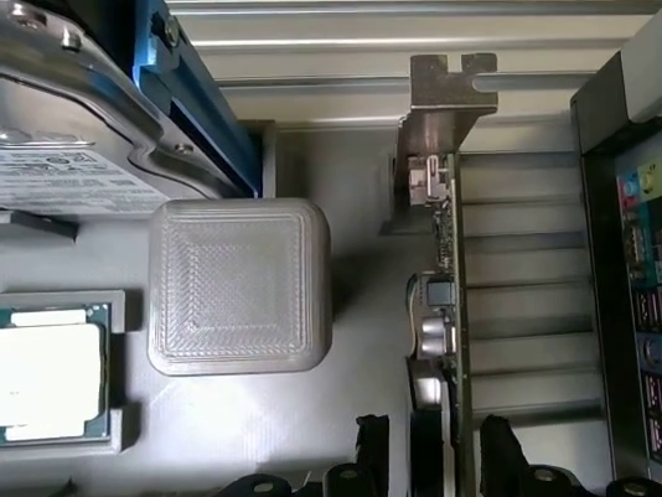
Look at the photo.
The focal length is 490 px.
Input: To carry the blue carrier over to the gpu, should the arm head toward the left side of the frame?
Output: no
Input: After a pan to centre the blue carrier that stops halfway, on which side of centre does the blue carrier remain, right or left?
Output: left
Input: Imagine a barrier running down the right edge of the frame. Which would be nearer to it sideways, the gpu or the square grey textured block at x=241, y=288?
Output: the gpu
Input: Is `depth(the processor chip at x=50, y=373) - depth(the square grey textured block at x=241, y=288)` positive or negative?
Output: positive
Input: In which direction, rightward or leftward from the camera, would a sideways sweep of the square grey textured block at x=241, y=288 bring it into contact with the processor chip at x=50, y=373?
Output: leftward
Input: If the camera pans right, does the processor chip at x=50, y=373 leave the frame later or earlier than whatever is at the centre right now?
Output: earlier
